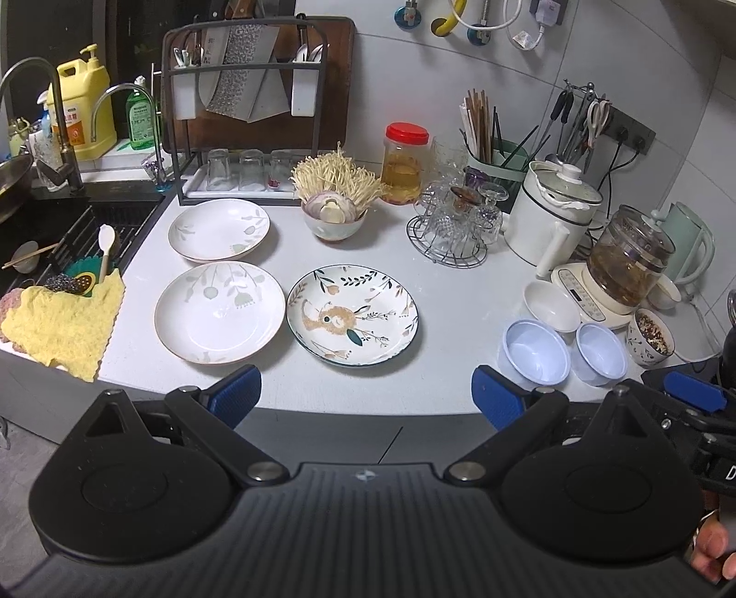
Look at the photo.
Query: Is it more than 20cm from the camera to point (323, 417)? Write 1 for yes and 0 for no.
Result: 1
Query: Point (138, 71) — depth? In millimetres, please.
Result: 672
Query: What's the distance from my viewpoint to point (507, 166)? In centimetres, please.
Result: 72.6
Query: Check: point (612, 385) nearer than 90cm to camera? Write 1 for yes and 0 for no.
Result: 1
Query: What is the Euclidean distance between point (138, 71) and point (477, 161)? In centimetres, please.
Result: 95.3
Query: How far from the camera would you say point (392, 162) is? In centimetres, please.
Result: 71.2
